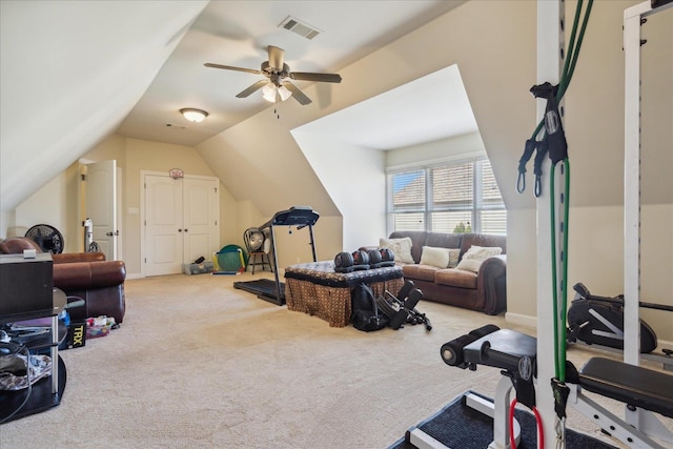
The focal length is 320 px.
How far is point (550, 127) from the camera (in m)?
0.99
